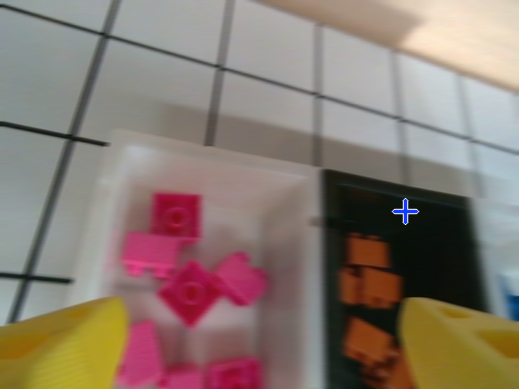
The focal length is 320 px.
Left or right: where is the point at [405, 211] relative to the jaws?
Right

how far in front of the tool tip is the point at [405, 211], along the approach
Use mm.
132 mm

